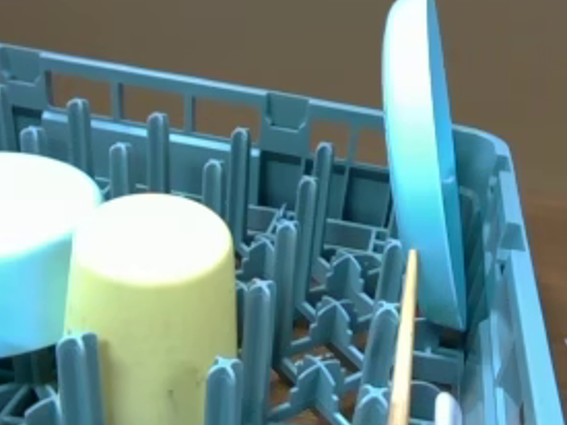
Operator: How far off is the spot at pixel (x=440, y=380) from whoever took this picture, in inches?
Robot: 13.7 inches
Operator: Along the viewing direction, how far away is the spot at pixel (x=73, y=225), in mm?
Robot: 300 millimetres
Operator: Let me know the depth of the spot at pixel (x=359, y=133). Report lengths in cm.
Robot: 45.9 centimetres
